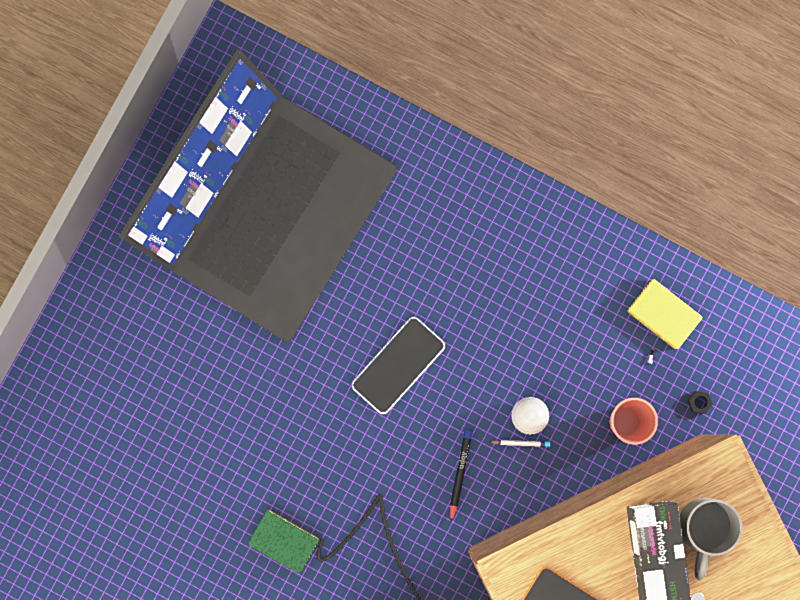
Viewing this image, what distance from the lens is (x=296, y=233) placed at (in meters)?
2.78

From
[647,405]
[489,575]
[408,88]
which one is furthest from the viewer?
[408,88]

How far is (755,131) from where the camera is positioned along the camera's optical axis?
3.70 m

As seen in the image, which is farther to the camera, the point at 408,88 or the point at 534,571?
the point at 408,88

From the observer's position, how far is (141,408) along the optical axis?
2768mm

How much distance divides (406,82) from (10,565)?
1421mm

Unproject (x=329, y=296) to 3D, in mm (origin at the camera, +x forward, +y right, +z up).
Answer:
(2781, -109, 5)

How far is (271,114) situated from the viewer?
2790mm

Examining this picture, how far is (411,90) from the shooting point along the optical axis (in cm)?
370.6

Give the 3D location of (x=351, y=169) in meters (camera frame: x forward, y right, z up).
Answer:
(2.784, -0.075, 0.202)

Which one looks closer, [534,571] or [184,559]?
[534,571]

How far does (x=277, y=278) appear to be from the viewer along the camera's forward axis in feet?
9.09

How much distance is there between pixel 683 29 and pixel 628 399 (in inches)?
50.92

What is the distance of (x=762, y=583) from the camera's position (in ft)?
8.06

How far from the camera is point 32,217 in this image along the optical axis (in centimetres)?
368.5

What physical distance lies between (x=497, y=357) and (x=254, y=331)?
377mm

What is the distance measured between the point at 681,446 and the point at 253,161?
0.79m
